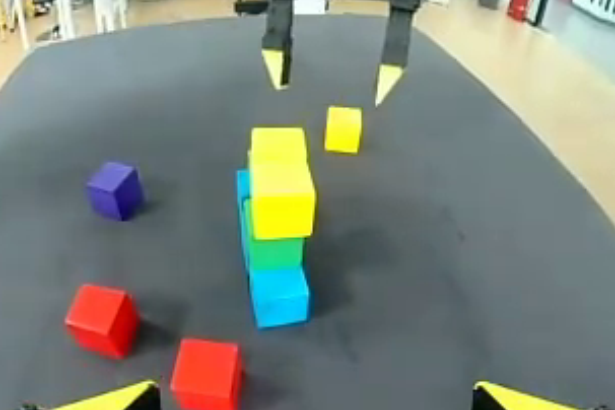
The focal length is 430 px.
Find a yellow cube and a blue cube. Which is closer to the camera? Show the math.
Yellow cube: pixel (285, 197), depth ≈ 20.5 cm
Blue cube: pixel (281, 293), depth ≈ 23.8 cm
Depths: 20.5 < 23.8
Closer: yellow cube
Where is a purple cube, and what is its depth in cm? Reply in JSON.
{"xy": [112, 187], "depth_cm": 28.4}
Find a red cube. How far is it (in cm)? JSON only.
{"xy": [203, 384], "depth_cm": 19.2}
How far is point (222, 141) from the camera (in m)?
0.386
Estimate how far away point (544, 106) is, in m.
2.319
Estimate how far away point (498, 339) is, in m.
0.259
